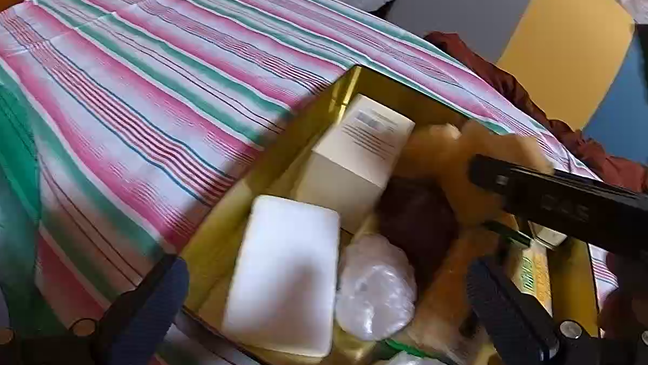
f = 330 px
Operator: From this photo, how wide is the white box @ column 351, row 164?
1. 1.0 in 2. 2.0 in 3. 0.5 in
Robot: 2
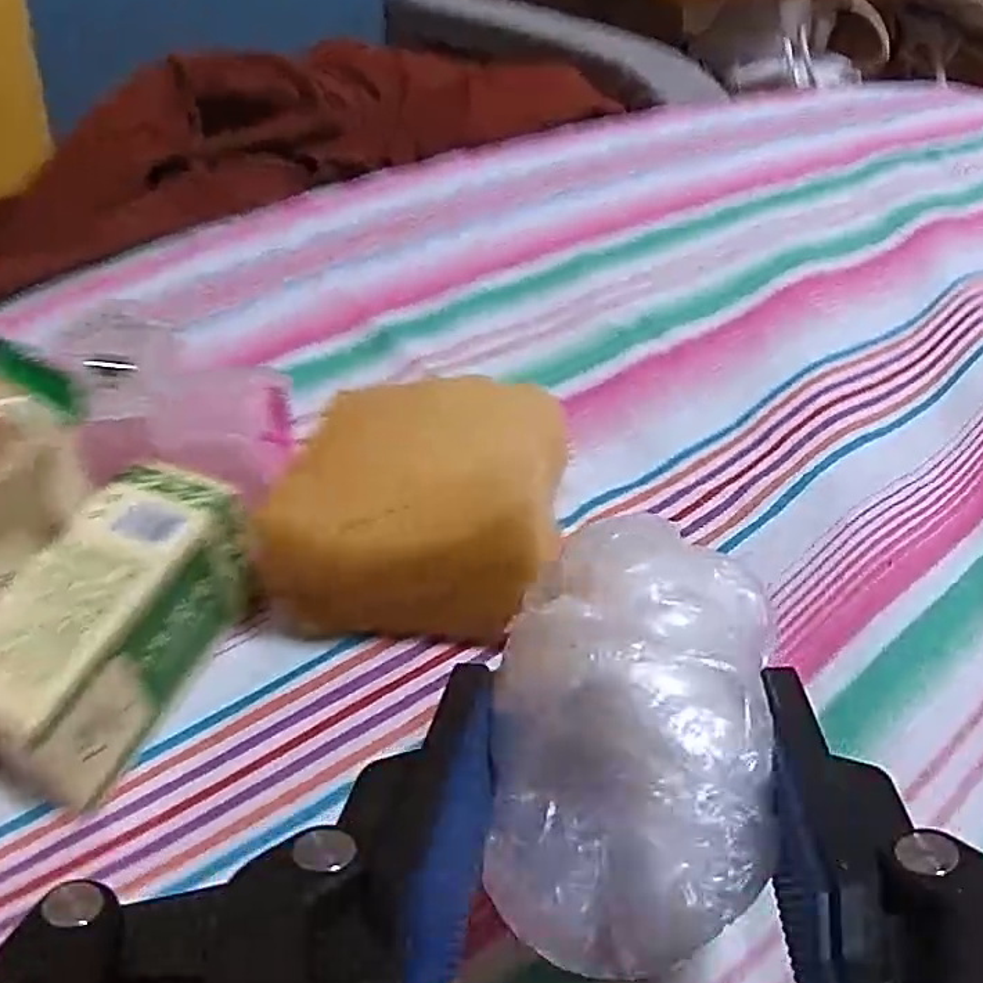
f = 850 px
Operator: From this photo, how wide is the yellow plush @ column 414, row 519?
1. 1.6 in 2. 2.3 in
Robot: 2
